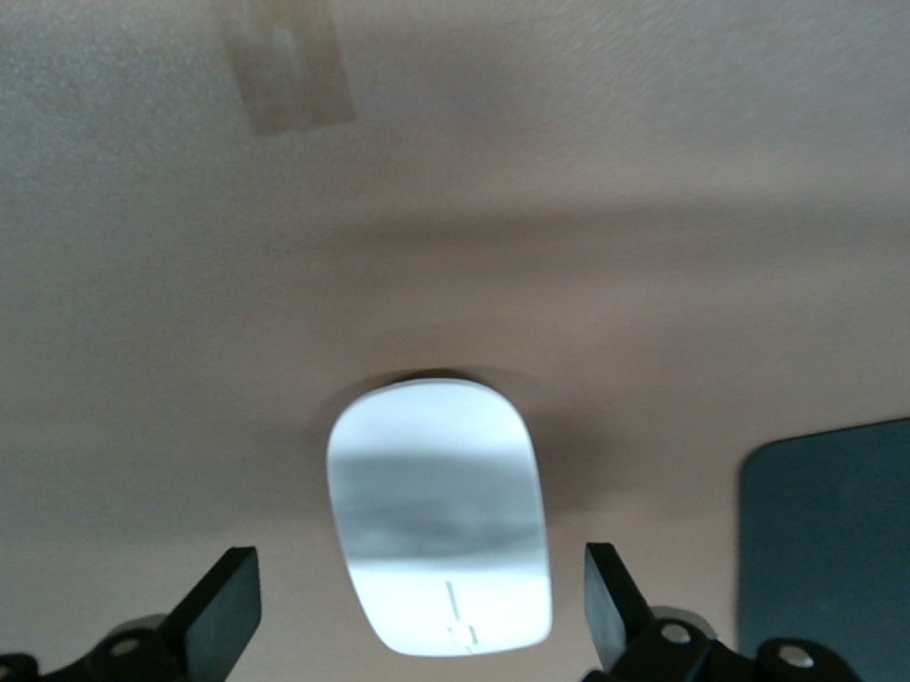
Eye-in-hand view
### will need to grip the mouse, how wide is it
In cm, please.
My estimate is 5.9 centimetres.

